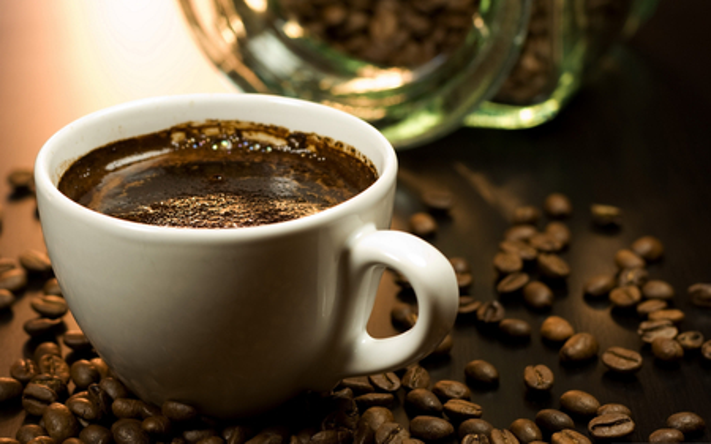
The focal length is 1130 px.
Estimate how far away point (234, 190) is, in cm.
28.7
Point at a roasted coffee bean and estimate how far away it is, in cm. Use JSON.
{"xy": [610, 425], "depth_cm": 28.4}
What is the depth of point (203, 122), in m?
0.301
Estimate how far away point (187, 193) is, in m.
0.283
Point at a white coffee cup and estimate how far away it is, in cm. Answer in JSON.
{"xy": [237, 275], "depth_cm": 24.3}
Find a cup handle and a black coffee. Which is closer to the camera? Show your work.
Cup handle: pixel (424, 286), depth ≈ 25.1 cm
Black coffee: pixel (217, 176), depth ≈ 29.6 cm
Compare the depths: 25.1 < 29.6
Closer: cup handle
